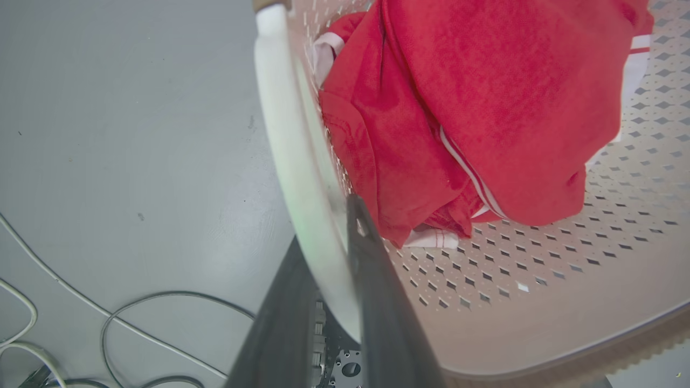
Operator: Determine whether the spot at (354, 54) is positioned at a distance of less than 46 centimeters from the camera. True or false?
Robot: true
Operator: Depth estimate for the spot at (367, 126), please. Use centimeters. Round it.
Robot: 22
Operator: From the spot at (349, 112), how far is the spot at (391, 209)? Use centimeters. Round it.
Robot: 9
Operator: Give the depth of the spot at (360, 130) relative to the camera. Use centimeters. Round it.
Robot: 22
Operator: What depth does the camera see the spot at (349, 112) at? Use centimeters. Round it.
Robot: 21
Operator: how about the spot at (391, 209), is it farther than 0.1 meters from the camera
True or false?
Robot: true
